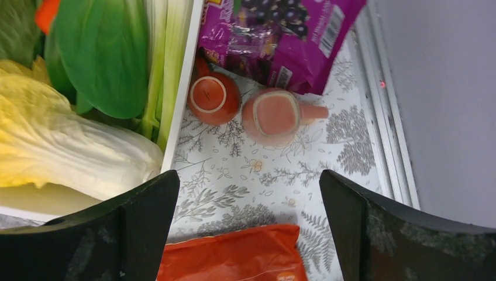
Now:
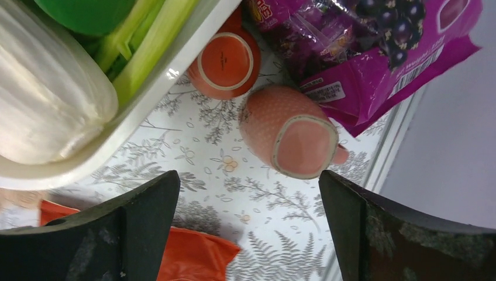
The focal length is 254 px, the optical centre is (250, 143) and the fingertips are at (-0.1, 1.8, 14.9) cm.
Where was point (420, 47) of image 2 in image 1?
[313, 16]
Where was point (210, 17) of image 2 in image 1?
[182, 76]
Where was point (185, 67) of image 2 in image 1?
[181, 109]
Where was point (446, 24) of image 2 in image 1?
out of view
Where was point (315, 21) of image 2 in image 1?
[245, 42]
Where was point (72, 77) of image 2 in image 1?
[131, 143]
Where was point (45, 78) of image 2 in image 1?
[119, 149]
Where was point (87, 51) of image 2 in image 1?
[136, 132]
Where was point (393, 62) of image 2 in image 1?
[300, 34]
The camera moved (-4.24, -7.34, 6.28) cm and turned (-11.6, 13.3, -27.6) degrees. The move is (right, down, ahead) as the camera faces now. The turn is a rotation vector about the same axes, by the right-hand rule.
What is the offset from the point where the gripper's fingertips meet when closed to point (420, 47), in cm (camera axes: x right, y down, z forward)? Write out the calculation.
Same point in image 1: (313, 16)
Lens distortion: small
Corrected for the turn = (313, 16) rotated by (11.6, -13.3, 27.6) degrees = (325, -10)
Disparity in x = 325 − 420 = -95 px
Pixels from centre = 325 − 250 = 75 px
Depth = (focal length × move right − pixels from centre × move ahead) ÷ disparity = (254 × (-4.24) − 75 × 6.28) ÷ (-95) = (-1076.96 − 471) ÷ (-95) = -1547.96 ÷ (-95) = 16.3 cm
Right of the camera ≈ 11.1 cm
Down from the camera ≈ -6.2 cm
Offset = (right, down, depth) − fingertips = (11.1, -6.2, 16.3) − (-0.1, 1.8, 14.9) = (11.2, -8.0, 1.4) cm
Between the fingers? no
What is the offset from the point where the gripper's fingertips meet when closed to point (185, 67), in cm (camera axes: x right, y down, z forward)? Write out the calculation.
Same point in image 1: (181, 109)
Lens distortion: small
Corrected for the turn = (181, 109) rotated by (11.6, -13.3, 27.6) degrees = (149, 2)
Disparity in y = 2 − 67 = -65 px
Pixels from centre = 2 − 143 = -141 px
Depth = (focal length × move down − pixels from centre × move ahead) ÷ disparity = (254 × (-7.34) − (-141) × 6.28) ÷ (-65) = (-1864.36 − (-885.48)) ÷ (-65) = -978.88 ÷ (-65) = 15.1 cm
Right of the camera = (x − centre x) × depth ÷ focal length = (185 − 250) × 15.1 ÷ 254 = -3.9 cm
Down from the camera = (y − centre y) × depth ÷ focal length = (67 − 143) × 15.1 ÷ 254 = -4.5 cm
Offset = (right, down, depth) − fingertips = (-3.9, -4.5, 15.1) − (-0.1, 1.8, 14.9) = (-3.8, -6.3, 0.2) cm
Between the fingers? no
